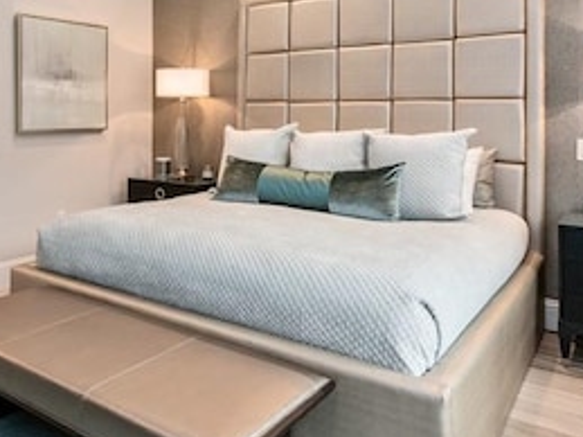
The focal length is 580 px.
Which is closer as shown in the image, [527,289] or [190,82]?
[527,289]

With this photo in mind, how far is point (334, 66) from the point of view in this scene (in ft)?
13.0

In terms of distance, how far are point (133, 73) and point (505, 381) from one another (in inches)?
140

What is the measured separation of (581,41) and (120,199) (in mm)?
3443

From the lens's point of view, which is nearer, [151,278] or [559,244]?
[151,278]

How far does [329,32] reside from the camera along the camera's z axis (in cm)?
397

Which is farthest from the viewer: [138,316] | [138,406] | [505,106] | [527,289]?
[505,106]

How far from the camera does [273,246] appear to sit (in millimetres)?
2206

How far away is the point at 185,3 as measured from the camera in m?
4.64

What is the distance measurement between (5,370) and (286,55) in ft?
9.90

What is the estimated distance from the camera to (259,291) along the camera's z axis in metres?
2.10

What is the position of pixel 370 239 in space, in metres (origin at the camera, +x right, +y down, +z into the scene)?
(0.29, 0.06, 2.47)

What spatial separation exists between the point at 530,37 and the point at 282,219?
5.80 feet

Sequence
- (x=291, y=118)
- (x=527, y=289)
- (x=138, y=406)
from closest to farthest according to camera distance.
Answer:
(x=138, y=406)
(x=527, y=289)
(x=291, y=118)

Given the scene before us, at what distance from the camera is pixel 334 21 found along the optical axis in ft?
12.9

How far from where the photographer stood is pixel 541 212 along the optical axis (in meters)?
3.54

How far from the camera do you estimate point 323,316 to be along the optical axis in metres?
1.98

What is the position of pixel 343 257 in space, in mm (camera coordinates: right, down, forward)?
(153, 117, 2117)

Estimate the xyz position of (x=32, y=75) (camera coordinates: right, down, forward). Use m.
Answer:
(-1.84, -1.00, 3.77)

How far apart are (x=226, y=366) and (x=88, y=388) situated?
413 millimetres

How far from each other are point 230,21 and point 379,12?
4.14 feet

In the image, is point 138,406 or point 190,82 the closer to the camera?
point 138,406

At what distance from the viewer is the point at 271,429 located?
63.1 inches
